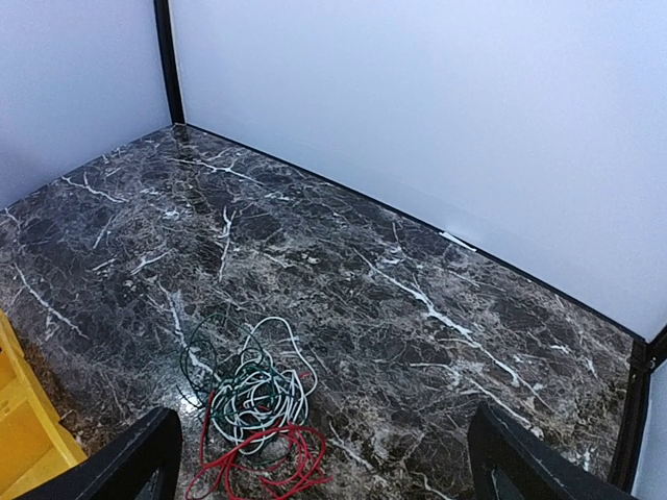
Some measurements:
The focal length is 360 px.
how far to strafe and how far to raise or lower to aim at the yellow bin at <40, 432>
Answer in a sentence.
Centering the claw on the yellow bin at <40, 432> means moving it 28.0 centimeters to the left and 17.9 centimeters down.
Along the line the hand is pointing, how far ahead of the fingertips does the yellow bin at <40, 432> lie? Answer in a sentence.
Along the gripper's pointing direction, the yellow bin at <40, 432> lies ahead of the fingertips by 7.8 centimeters.
